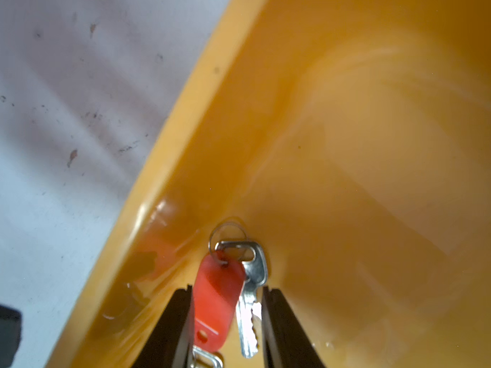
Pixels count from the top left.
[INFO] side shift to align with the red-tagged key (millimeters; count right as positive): -7
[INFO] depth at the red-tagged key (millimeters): 104
